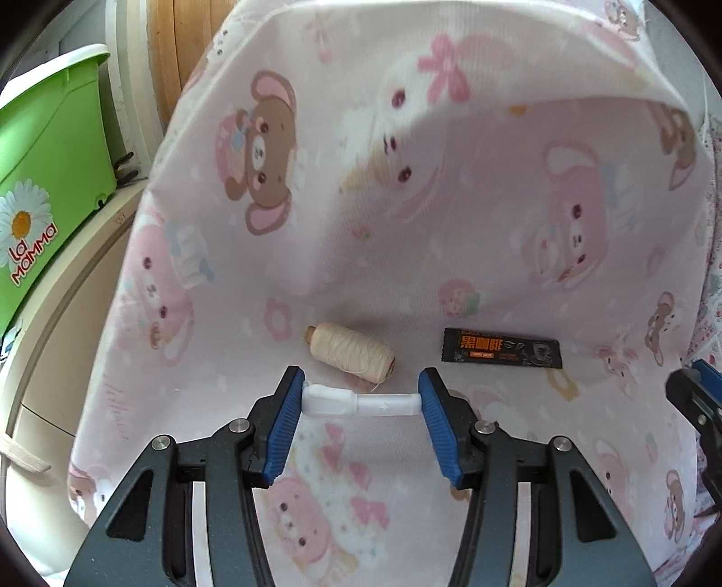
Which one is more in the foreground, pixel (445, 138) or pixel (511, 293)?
pixel (445, 138)

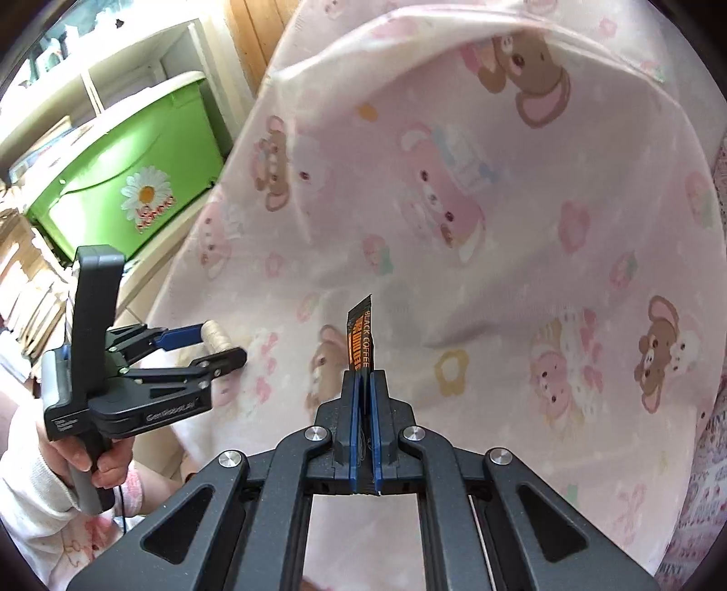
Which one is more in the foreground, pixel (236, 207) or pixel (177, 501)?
pixel (177, 501)

